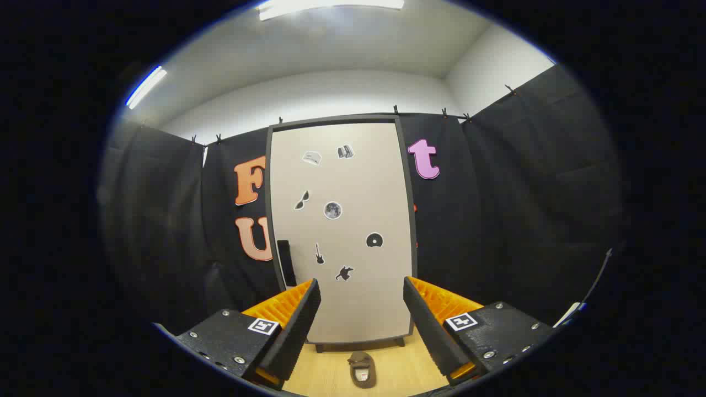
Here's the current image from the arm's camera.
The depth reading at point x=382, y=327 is 409mm.
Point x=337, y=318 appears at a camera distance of 403mm.
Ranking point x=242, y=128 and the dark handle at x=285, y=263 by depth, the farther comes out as point x=242, y=128.
